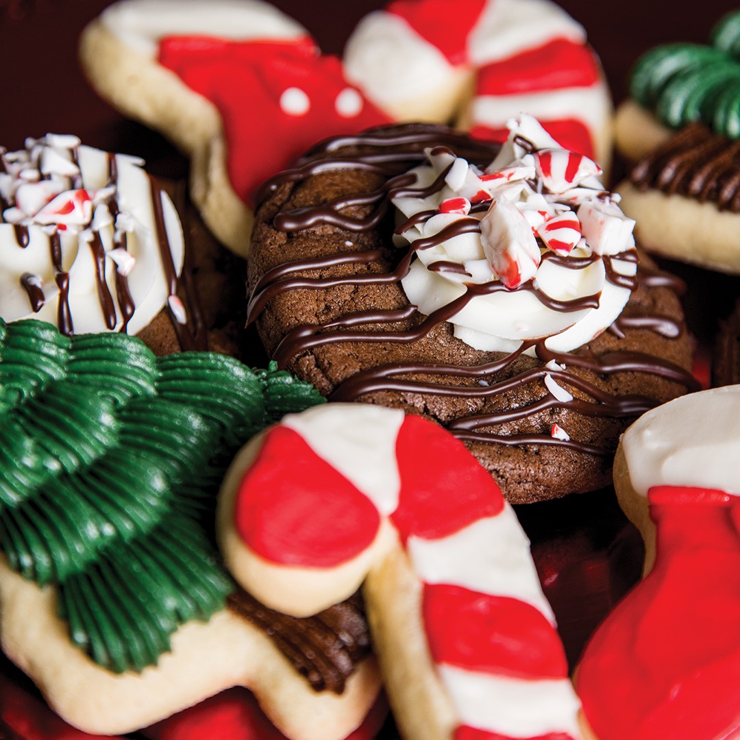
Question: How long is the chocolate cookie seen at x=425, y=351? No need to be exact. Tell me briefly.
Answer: That's around 67 mm.

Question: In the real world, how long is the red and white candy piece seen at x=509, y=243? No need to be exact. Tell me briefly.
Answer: It's about 12 mm long.

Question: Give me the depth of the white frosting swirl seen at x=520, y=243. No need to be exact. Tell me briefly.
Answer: The white frosting swirl seen at x=520, y=243 sits about 189 mm away.

